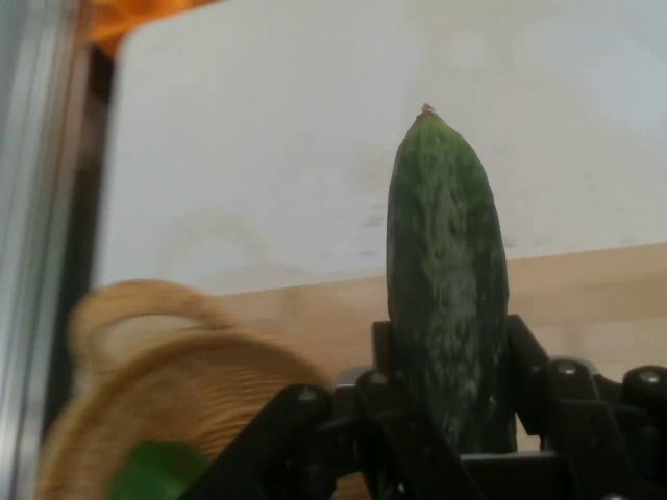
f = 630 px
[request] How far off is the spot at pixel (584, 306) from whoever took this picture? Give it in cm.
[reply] Its depth is about 39.2 cm.
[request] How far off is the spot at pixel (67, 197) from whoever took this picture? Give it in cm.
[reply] Its depth is about 64.3 cm.
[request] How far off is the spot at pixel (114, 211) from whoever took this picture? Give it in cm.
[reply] Its depth is about 57.7 cm.
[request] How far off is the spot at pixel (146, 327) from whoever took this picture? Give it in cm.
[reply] Its depth is about 40.0 cm.
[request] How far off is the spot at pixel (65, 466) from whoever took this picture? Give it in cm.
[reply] Its depth is about 40.1 cm.
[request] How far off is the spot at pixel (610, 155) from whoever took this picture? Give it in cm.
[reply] Its depth is about 43.1 cm.
